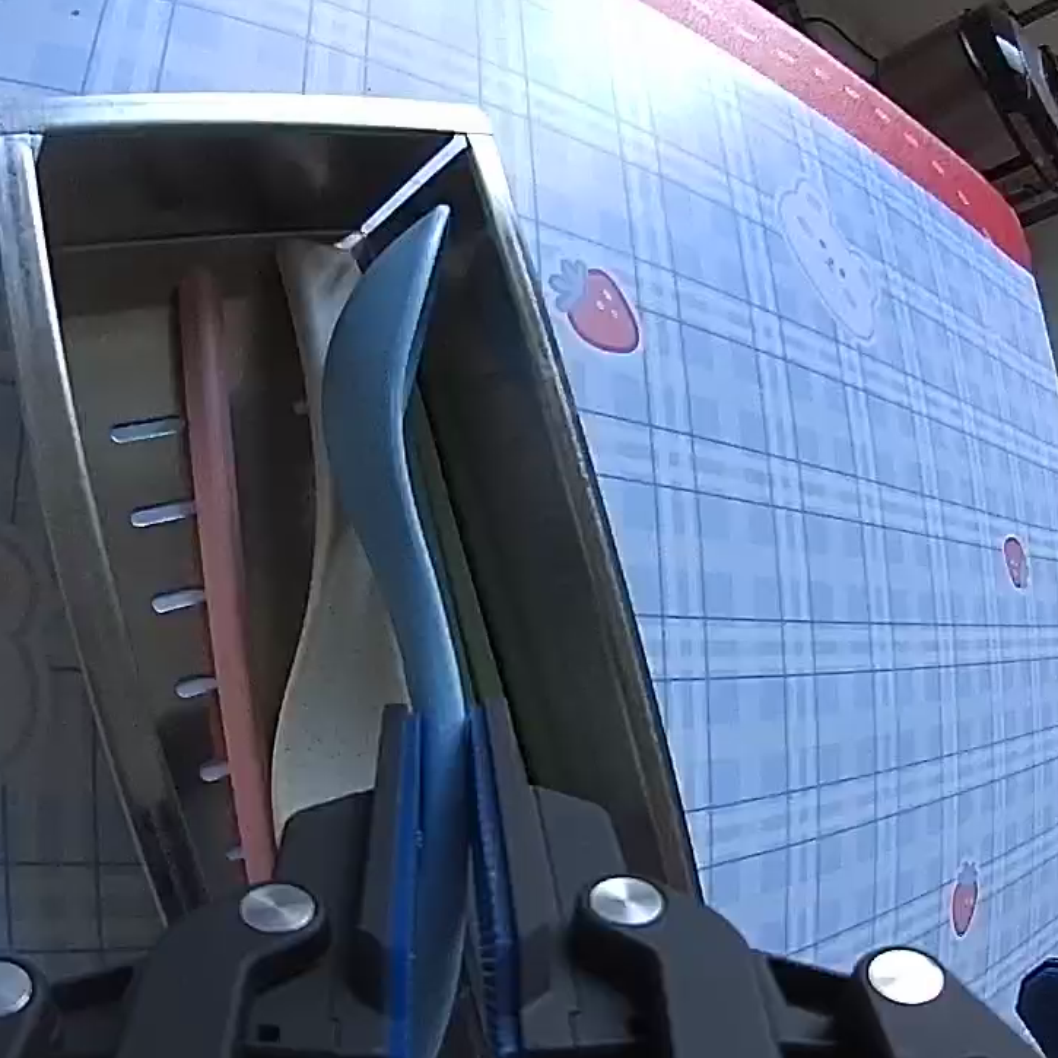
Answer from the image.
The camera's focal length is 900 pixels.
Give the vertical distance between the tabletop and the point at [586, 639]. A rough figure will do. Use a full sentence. The point at [586, 639] is 0.03 m above the tabletop.
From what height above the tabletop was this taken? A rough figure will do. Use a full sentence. The lens's height over the tabletop is 0.16 m.
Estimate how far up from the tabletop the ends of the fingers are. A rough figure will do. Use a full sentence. The fingertips are 0.05 m off the tabletop.
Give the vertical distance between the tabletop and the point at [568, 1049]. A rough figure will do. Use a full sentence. Relative to the tabletop, the height of the point at [568, 1049] is 0.10 m.
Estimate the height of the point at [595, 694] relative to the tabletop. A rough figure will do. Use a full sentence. Relative to the tabletop, the height of the point at [595, 694] is 0.03 m.
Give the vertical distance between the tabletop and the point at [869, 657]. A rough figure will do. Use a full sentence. Measured up from the tabletop, the point at [869, 657] is at 0.00 m.
